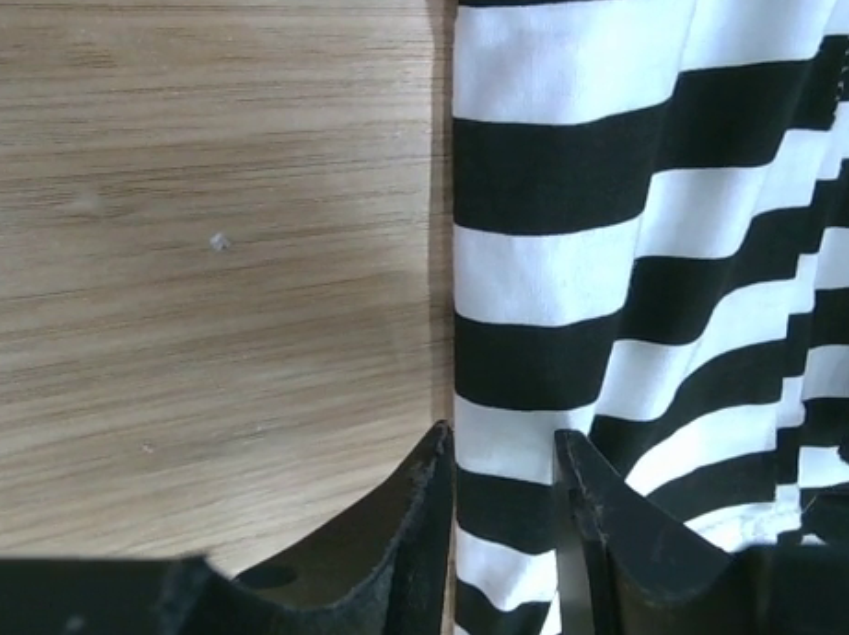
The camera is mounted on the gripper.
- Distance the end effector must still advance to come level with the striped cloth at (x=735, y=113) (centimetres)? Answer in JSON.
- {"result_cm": 4.7}
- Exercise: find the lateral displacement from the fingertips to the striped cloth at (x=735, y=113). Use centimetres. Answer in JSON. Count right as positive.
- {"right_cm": 4.6}
